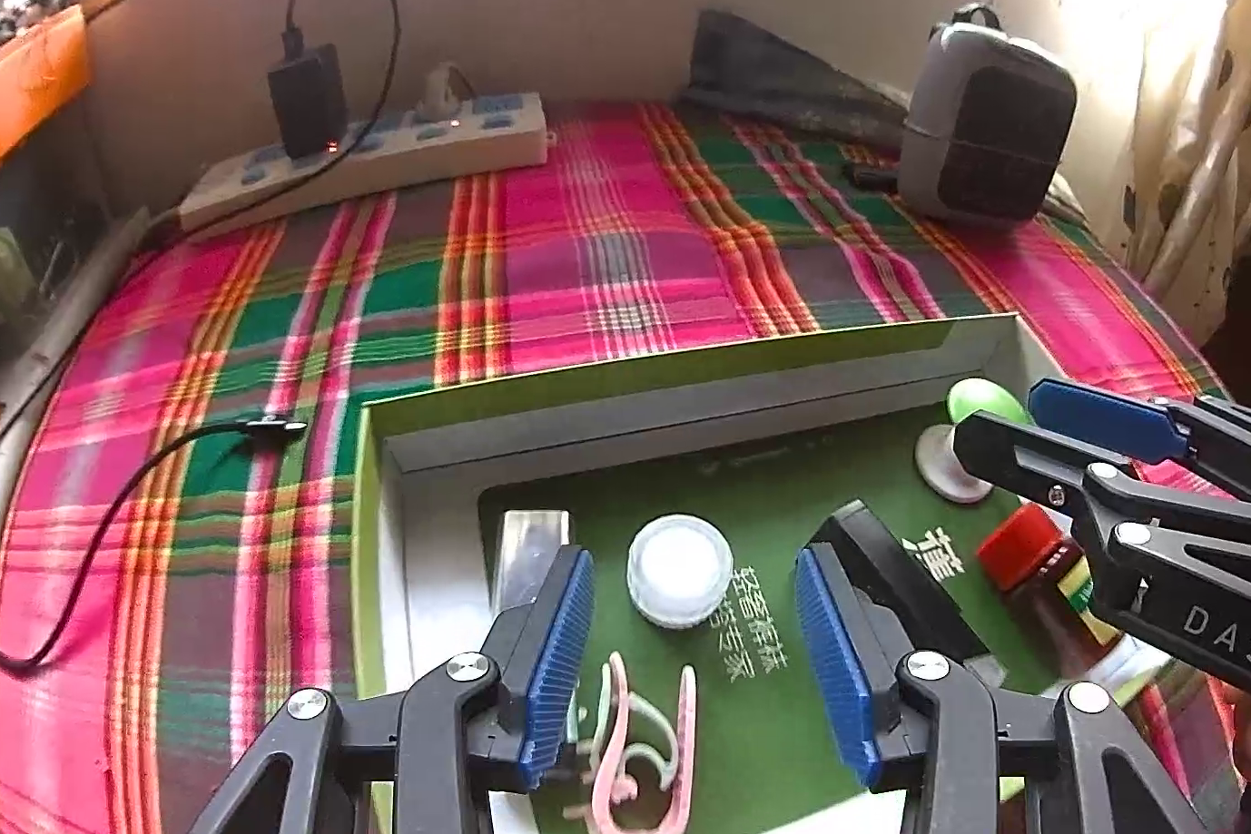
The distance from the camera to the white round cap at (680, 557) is 5.6 in.
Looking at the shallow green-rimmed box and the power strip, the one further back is the power strip.
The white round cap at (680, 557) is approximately 1.1 in in width.
